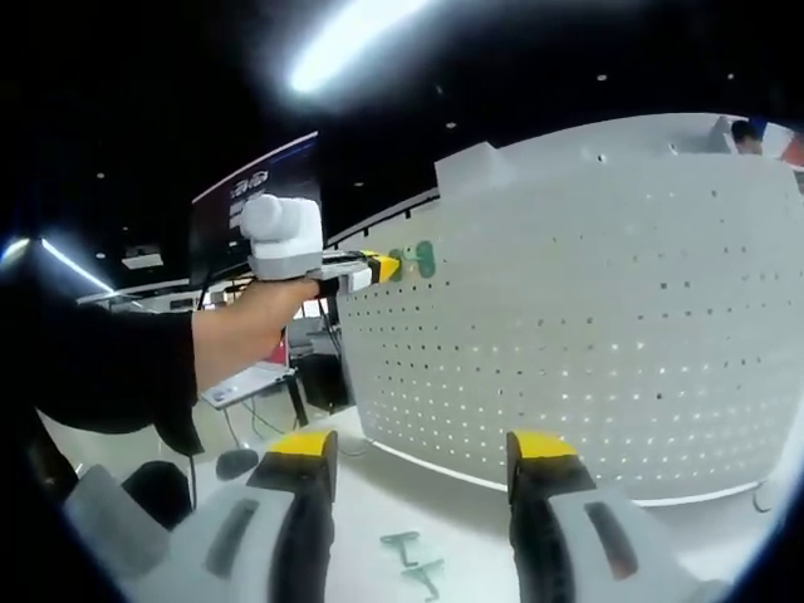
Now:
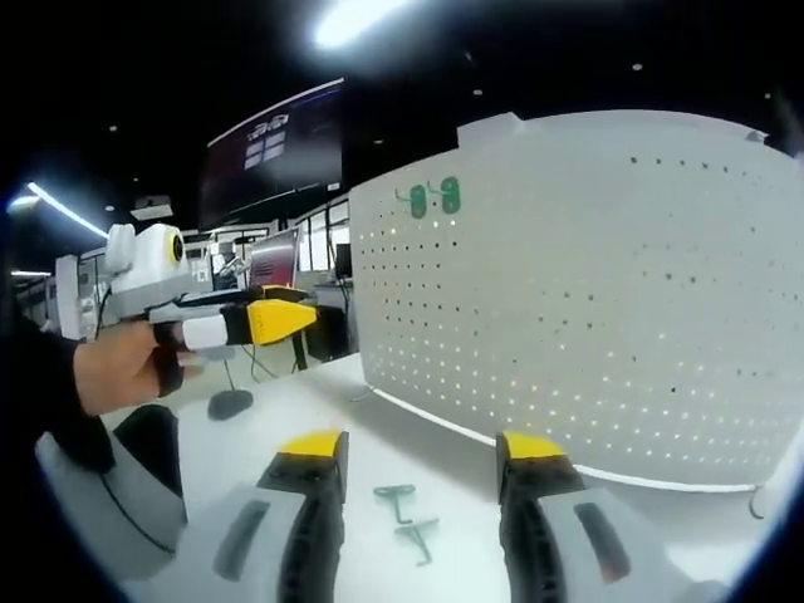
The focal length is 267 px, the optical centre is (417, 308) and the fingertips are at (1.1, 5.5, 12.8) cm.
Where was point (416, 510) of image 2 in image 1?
[422, 553]
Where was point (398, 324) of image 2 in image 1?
[397, 368]
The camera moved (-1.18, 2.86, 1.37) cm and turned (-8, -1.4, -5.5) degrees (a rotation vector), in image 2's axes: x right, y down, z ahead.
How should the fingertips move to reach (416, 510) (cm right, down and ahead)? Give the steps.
Match in image 1: (422, 553)
Lens distortion: too large to triangulate
Depth by eye ≈ 21.3 cm
Right of the camera ≈ -0.1 cm
Down from the camera ≈ 20.5 cm
From the fingertips = (right, down, depth) - fingertips = (-0.1, 20.5, 21.3) - (1.1, 5.5, 12.8) = (-1.2, 15.0, 8.5) cm
Is that point where the fingertips would close? no
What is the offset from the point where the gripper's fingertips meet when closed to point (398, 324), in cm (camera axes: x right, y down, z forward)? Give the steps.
Match in image 1: (397, 368)
Lens distortion: small
With the camera's turn undone = (397, 368) rotated by (8, 1.4, 5.5) degrees = (400, 328)
Parallax in y = 328 - 324 = 4 px, too small to triangulate
Depth by eye ≈ 39.2 cm
Right of the camera ≈ -2.8 cm
Down from the camera ≈ 2.5 cm
From the fingertips = (right, down, depth) - fingertips = (-2.8, 2.5, 39.2) - (1.1, 5.5, 12.8) = (-3.9, -3.0, 26.4) cm
Is that point where the fingertips would close? no
